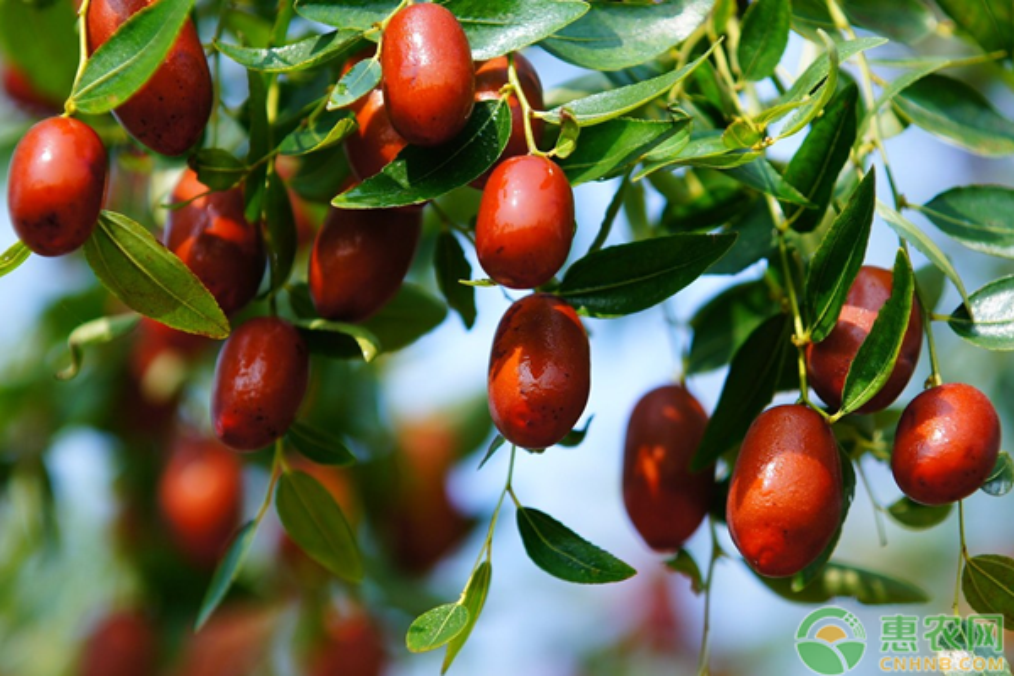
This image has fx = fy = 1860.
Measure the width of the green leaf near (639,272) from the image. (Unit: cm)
roughly 1.3 centimeters

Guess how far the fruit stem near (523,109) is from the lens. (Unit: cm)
Looks like 34.9 centimeters.

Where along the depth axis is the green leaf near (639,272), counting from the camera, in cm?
Its depth is about 36.0 centimeters.

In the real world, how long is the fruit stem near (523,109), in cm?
2.0 centimeters, roughly.

